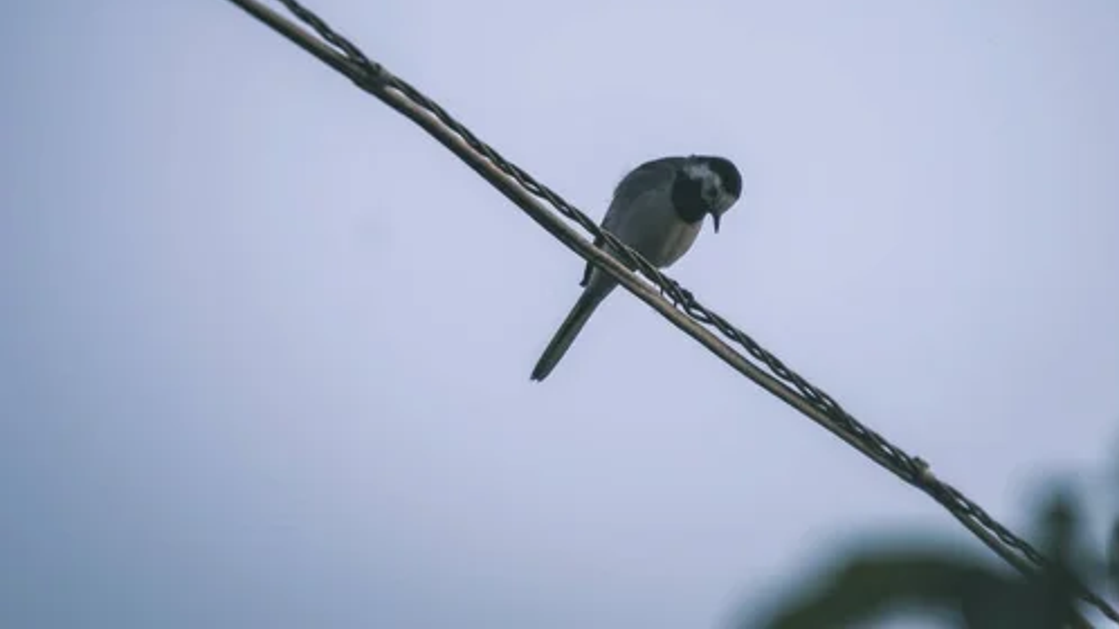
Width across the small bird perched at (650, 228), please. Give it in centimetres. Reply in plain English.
Around 4.8 cm across.
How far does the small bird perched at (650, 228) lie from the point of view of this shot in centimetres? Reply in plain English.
Maybe 98.5 cm.
